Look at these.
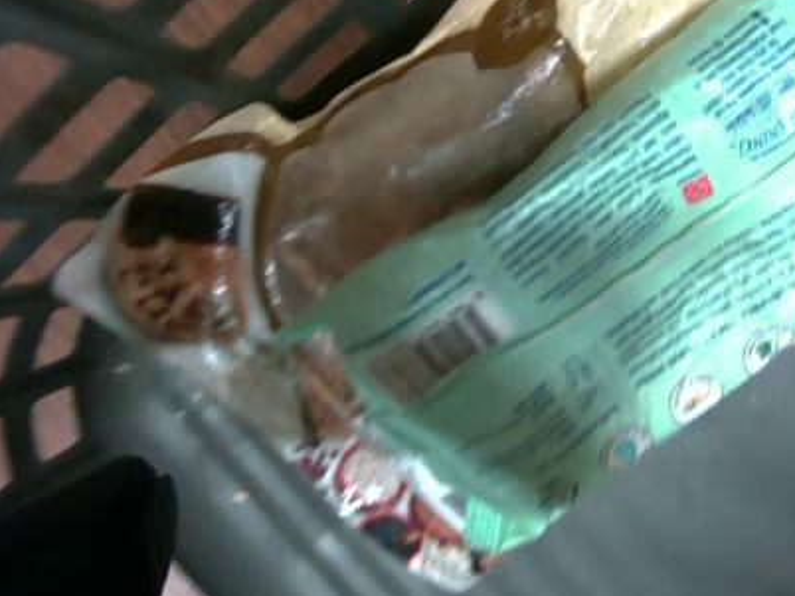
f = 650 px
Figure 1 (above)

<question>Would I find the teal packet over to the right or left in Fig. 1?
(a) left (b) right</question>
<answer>(b) right</answer>
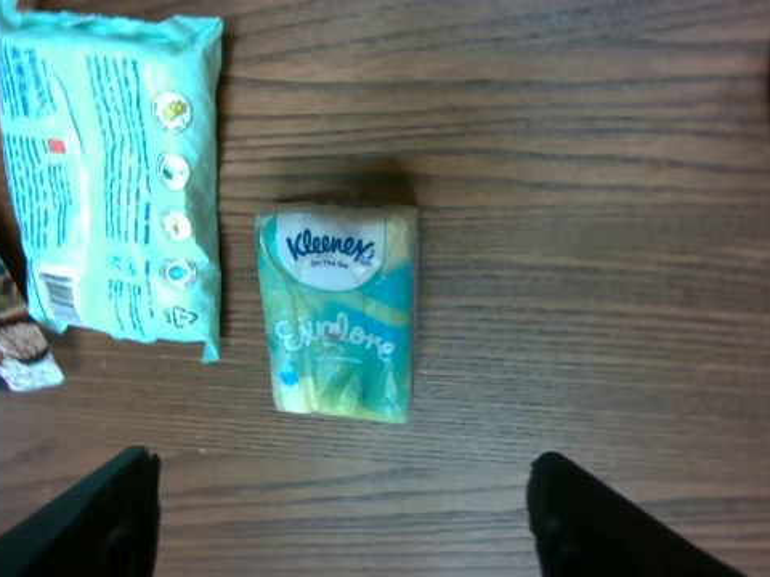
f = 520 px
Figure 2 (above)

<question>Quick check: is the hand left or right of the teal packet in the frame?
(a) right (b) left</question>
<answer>(a) right</answer>
